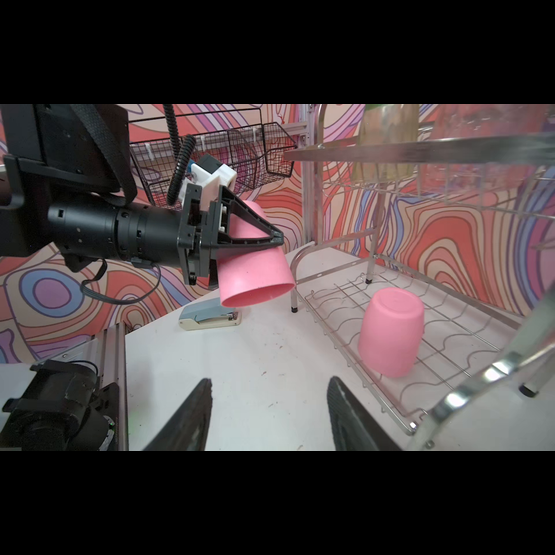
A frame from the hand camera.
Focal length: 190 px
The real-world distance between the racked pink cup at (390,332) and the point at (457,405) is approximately 0.09 meters.
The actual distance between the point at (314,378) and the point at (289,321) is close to 0.14 meters.
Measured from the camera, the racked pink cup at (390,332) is 0.25 meters away.
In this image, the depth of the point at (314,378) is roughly 0.35 meters.
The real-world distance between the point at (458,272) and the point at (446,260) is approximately 0.03 meters.
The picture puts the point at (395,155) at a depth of 0.16 meters.
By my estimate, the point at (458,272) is 0.48 meters from the camera.
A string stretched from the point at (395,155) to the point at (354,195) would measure 0.53 meters.
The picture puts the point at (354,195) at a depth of 0.63 meters.
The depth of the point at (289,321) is 0.47 meters.
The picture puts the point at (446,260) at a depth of 0.49 meters.
